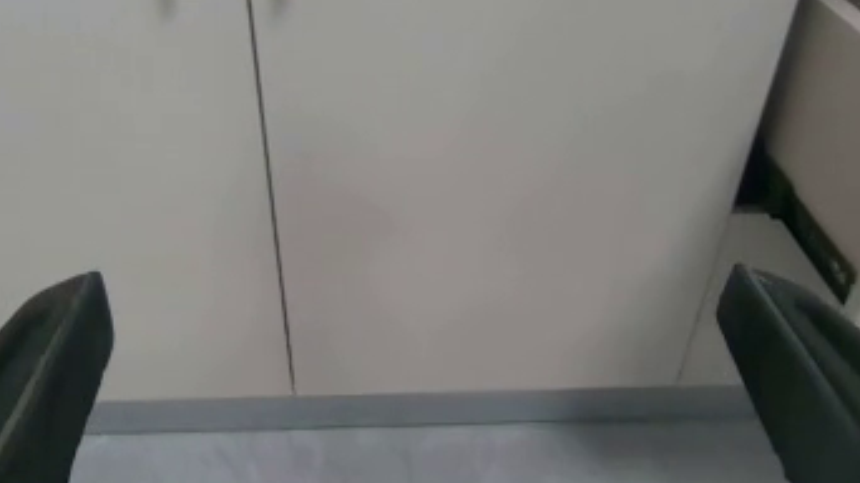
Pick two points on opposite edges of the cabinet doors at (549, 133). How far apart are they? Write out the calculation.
Actual span ≈ 40.7 cm
Edge pixels: (267, 133), (750, 133)
Apparent span = 750 - 267 = 483 px
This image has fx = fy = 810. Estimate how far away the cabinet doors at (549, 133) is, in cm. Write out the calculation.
Distance from the camera = focal length × actual span / apparent span = 810 × 40.7 / 483 = 68.3 cm
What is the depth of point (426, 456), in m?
0.96
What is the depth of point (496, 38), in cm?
61.9
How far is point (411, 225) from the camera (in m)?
0.74
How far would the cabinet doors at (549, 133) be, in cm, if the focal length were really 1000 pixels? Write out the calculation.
Distance from the camera = focal length × actual span / apparent span = 1000 × 40.7 / 483 = 84.3 cm
